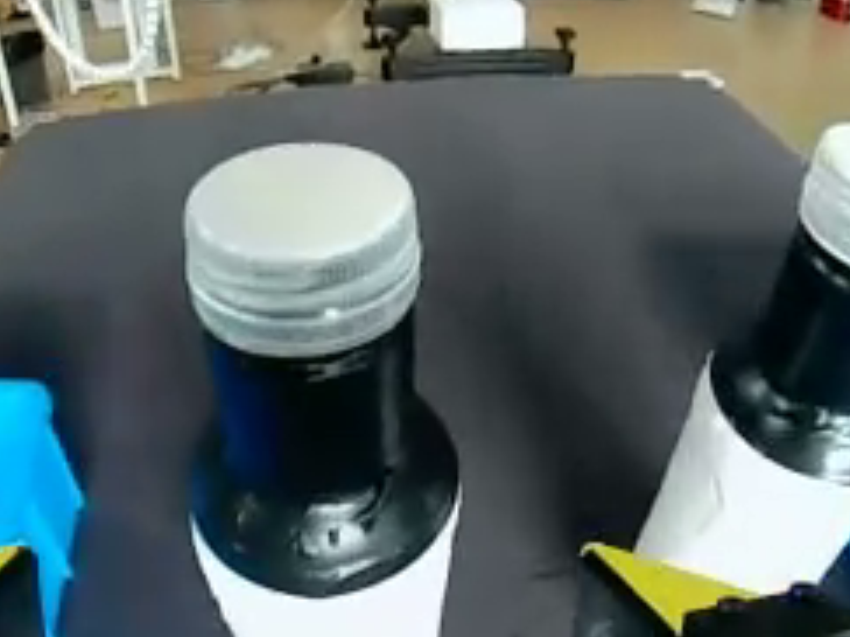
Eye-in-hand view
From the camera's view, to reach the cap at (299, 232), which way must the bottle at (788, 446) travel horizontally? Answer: left
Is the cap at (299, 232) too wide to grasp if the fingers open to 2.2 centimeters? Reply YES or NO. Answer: YES
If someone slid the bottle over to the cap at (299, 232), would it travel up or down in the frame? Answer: up
